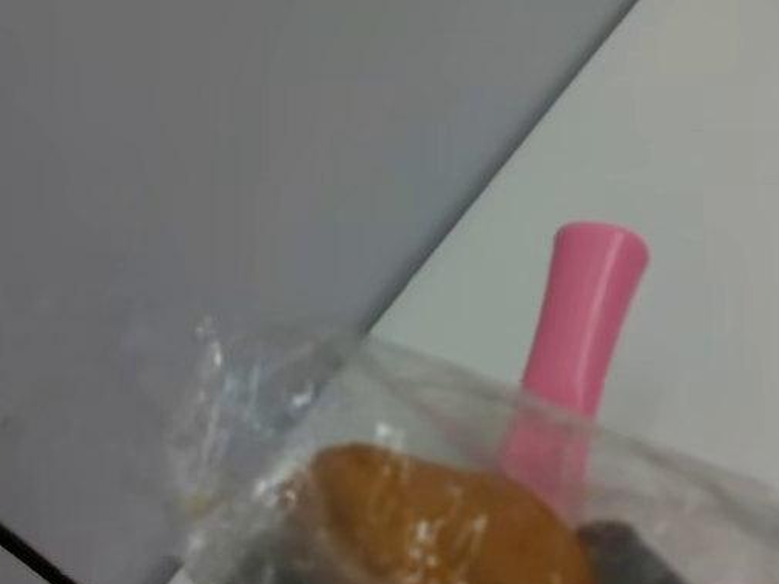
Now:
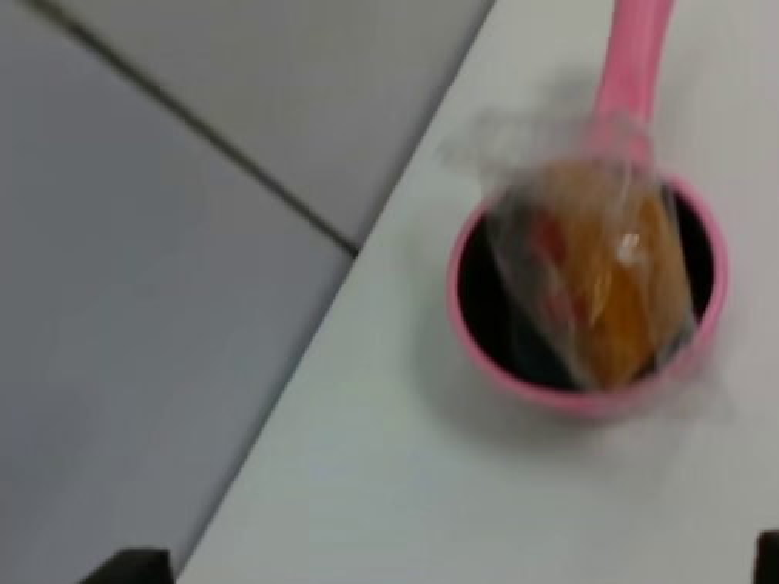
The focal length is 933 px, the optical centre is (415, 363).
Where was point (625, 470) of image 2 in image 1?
out of view
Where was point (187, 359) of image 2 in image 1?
out of view
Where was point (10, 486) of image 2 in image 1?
out of view
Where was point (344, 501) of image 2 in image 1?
out of view
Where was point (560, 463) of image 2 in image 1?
out of view
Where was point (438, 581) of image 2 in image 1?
out of view
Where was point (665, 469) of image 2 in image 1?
out of view
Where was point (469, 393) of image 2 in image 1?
out of view
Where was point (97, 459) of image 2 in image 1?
out of view
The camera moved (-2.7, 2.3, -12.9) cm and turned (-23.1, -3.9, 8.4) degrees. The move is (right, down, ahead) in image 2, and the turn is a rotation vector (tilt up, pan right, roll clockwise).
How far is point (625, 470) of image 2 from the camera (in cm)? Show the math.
Match in image 1: out of view, so can't triangulate
Depth by eye ≈ 31.3 cm
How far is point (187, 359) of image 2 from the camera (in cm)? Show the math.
Match in image 1: out of view, so can't triangulate
Depth by eye ≈ 34.9 cm
